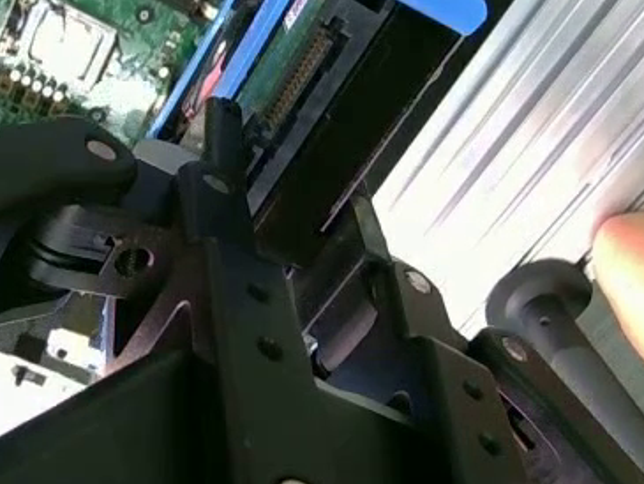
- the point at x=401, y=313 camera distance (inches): 4.6
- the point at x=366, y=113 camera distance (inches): 5.2
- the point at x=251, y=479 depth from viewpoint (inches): 2.6
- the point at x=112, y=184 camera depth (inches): 4.0
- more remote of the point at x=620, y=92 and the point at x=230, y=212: point at x=620, y=92
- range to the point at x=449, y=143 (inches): 19.7
